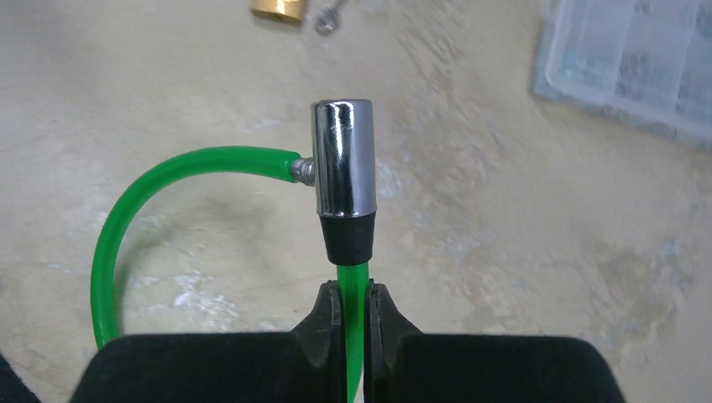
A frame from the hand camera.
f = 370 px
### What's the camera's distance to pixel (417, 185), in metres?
0.282 m

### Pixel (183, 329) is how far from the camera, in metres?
0.257 m

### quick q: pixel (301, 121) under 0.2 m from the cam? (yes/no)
no

